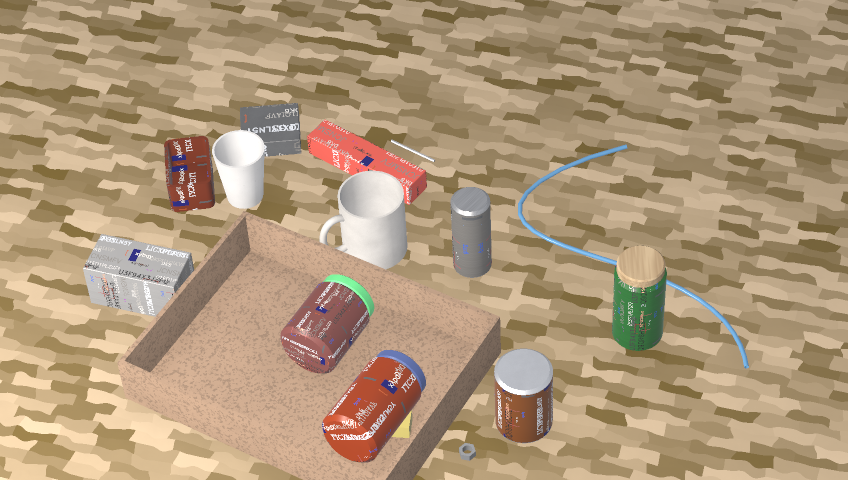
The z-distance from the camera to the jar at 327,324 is 2.80 m.
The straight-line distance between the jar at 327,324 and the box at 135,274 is 0.28 m.
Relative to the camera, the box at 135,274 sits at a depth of 2.89 m.
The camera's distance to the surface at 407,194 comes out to 3.04 m.
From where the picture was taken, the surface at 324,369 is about 2.83 m away.
